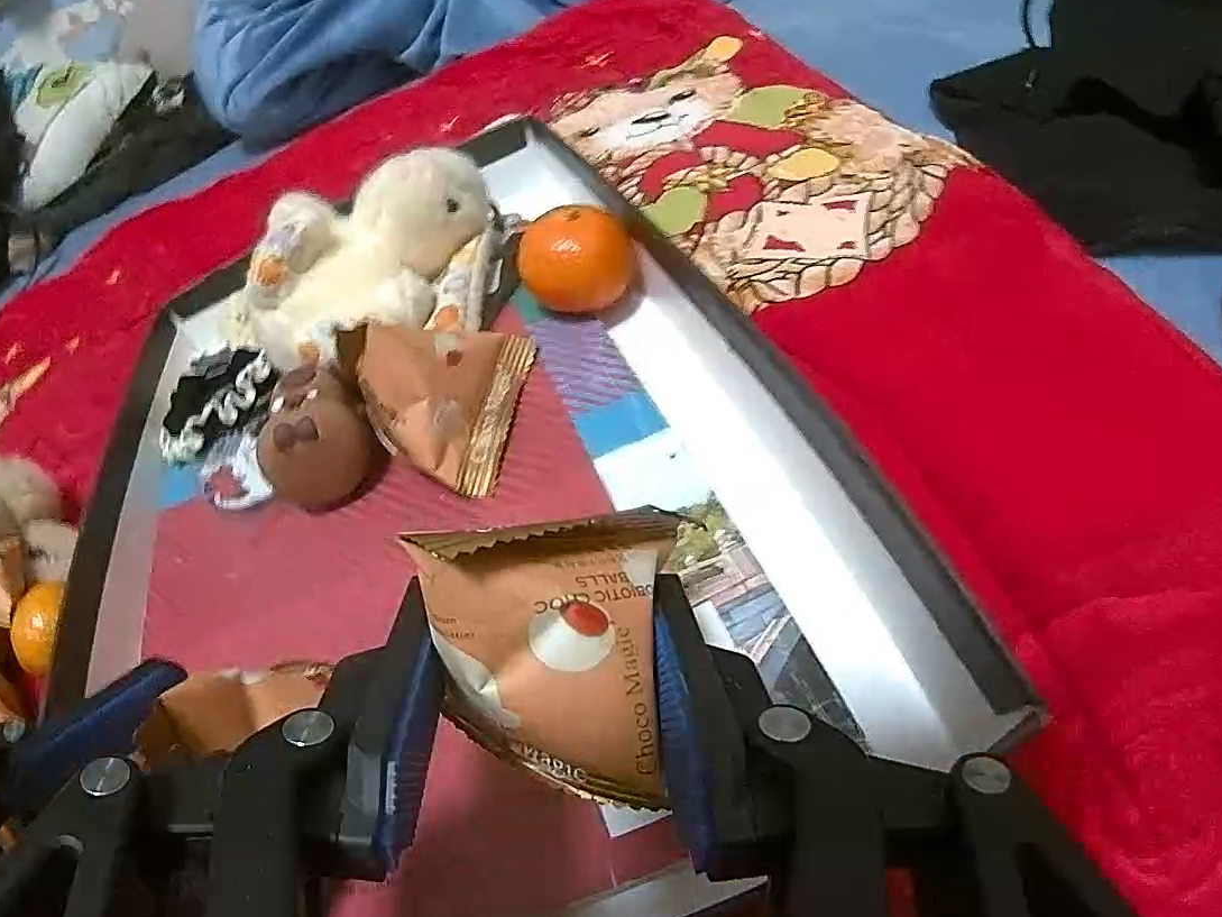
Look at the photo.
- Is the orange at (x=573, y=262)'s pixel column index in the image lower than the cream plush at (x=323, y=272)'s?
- no
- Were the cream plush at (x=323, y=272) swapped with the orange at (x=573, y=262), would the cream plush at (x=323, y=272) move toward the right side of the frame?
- yes
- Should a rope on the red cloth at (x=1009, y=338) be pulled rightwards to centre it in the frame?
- no
